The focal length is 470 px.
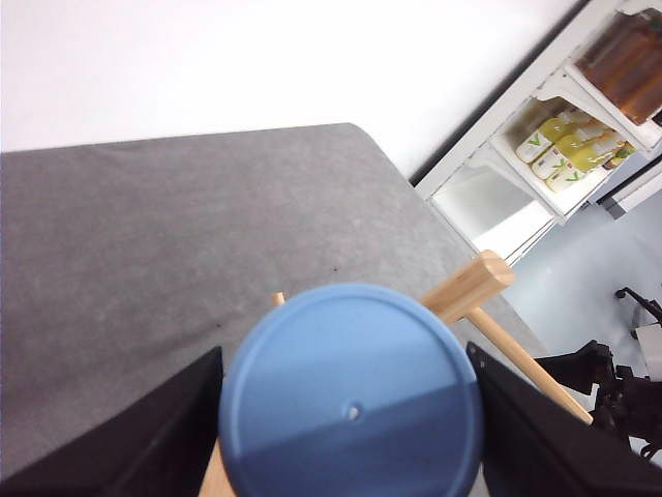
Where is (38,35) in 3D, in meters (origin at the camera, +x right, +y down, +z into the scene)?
(-0.289, -0.200, 0.444)

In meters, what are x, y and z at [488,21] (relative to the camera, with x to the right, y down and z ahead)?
(0.318, -0.499, 1.042)

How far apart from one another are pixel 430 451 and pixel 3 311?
1.552 feet

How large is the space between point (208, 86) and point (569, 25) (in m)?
1.112

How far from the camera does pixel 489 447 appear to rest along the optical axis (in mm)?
97

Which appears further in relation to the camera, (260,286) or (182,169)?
(182,169)

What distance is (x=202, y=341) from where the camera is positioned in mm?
530

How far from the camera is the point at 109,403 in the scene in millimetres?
439

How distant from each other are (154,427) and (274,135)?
81.2 cm

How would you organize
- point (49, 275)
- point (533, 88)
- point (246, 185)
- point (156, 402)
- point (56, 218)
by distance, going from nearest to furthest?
point (156, 402) → point (49, 275) → point (56, 218) → point (246, 185) → point (533, 88)

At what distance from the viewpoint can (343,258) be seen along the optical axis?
755mm

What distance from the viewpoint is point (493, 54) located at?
3.953 ft

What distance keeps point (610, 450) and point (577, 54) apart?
5.053 feet

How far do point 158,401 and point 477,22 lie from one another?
1.095m

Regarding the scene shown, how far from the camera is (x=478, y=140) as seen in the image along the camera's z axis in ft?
5.096

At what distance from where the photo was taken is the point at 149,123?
0.647 meters

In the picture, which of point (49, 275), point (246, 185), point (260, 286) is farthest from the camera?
point (246, 185)

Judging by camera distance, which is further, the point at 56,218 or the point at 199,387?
the point at 56,218

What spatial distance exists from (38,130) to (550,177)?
1.465 metres

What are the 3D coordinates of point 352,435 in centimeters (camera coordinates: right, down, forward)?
(0.2, 3.9, 9.9)

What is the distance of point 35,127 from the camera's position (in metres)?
0.531

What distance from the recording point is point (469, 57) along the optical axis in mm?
1131

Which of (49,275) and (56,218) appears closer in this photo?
(49,275)
